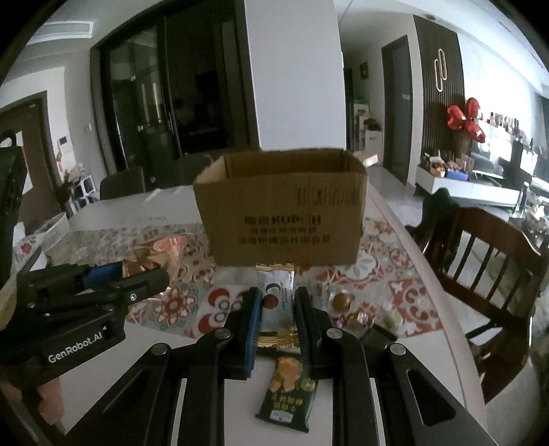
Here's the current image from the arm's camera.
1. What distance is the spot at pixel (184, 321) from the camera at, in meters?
Approx. 0.256 meters.
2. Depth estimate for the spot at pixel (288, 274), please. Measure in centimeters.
Approx. 12.9 centimeters.
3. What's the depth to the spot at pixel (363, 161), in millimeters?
Approx. 1744 millimeters.
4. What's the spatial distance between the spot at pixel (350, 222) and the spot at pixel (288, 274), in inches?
Approx. 6.9 inches.
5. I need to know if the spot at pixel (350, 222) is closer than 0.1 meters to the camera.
No.
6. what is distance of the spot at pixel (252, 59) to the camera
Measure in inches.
Approx. 39.6 inches.
